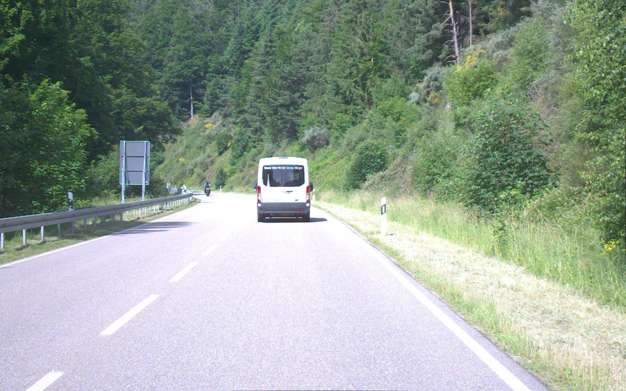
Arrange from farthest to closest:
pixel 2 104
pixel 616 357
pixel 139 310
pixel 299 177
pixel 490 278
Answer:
1. pixel 299 177
2. pixel 2 104
3. pixel 490 278
4. pixel 139 310
5. pixel 616 357

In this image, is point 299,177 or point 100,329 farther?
point 299,177

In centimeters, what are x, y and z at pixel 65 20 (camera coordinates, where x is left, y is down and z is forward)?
(1633, -1128, 7423)

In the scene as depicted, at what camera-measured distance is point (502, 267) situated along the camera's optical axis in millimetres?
19522

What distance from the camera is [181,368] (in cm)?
906

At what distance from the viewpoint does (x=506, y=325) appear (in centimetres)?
1161

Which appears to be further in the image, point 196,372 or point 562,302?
point 562,302

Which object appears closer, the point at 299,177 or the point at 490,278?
the point at 490,278

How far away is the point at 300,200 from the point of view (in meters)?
41.0

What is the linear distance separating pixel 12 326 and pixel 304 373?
13.9 ft

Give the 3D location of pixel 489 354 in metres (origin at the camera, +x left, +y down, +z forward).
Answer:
(-1.59, 1.44, 9.96)

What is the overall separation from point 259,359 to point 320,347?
0.86 metres

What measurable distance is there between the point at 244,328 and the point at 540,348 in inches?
124

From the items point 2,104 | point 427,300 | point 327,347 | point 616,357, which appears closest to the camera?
point 616,357

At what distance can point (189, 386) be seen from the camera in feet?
27.1

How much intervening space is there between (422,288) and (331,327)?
466 centimetres

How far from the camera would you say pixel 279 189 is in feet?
135

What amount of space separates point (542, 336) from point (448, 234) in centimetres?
1889

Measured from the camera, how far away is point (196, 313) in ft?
42.5

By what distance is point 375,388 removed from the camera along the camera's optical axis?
832cm

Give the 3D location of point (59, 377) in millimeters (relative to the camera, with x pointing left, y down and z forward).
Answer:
(1944, 1428, 8649)

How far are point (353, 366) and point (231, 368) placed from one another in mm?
1030

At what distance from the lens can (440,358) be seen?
9613 millimetres
